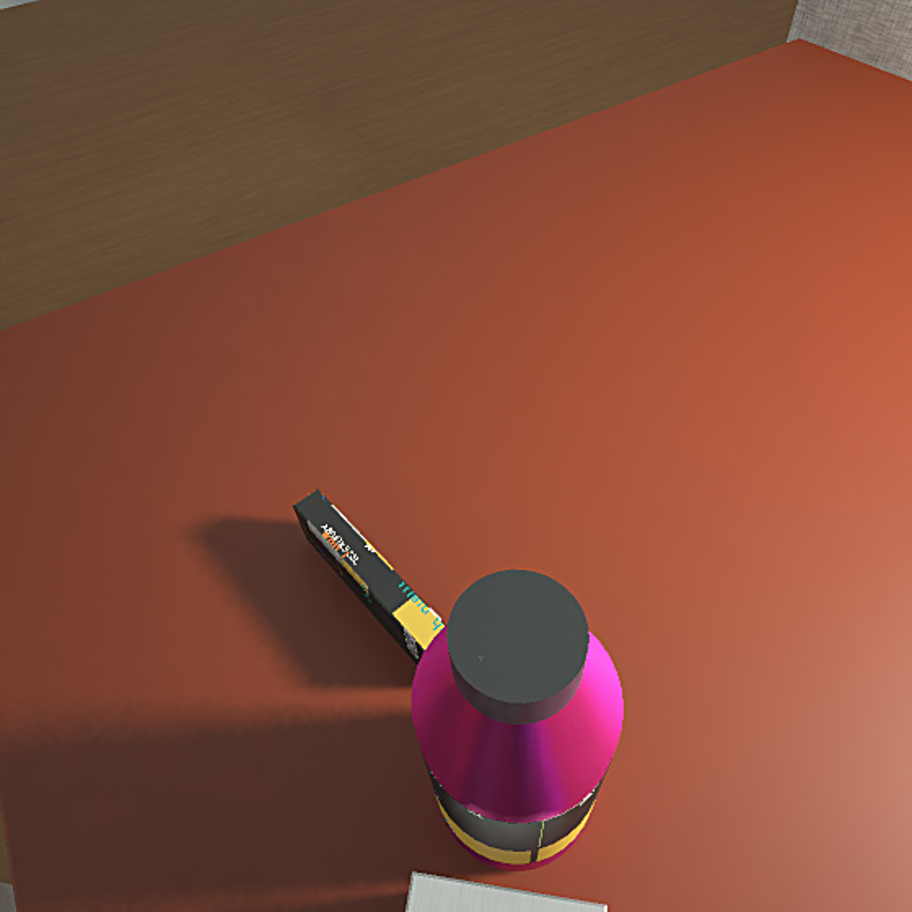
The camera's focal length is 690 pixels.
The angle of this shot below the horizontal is 51°.
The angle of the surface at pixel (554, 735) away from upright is 29°.
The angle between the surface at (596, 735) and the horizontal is 61°.
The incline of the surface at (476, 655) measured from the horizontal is 0°.
